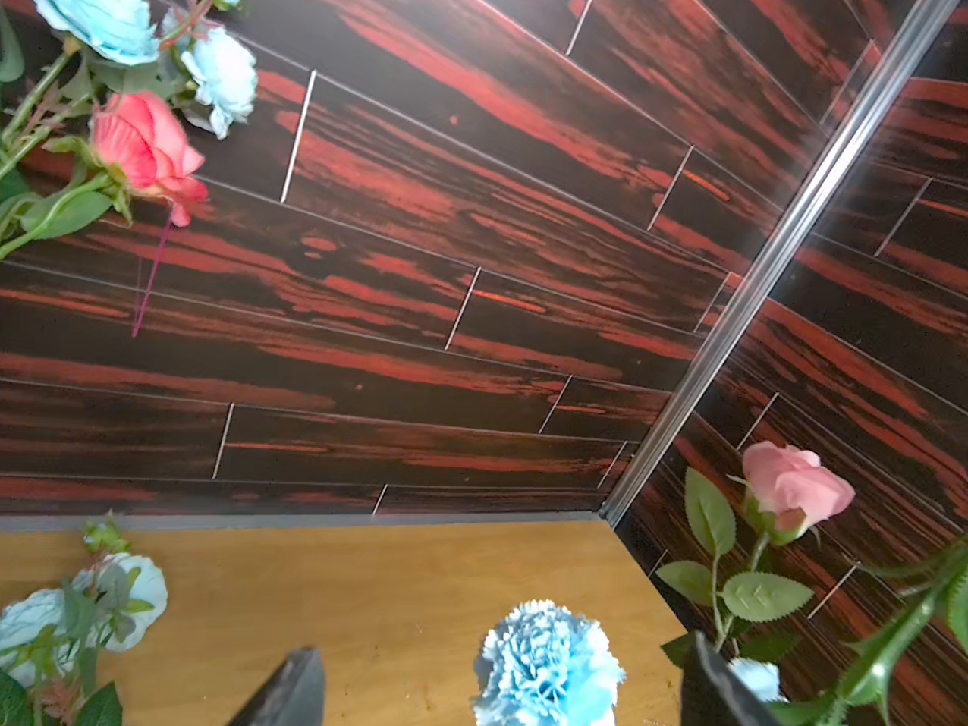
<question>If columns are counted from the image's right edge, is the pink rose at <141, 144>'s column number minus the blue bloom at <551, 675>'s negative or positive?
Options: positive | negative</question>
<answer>positive</answer>
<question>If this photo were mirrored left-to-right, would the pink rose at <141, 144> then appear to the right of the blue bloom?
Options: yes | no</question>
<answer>yes</answer>
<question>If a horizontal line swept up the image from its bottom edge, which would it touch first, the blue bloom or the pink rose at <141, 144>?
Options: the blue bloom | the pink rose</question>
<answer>the blue bloom</answer>
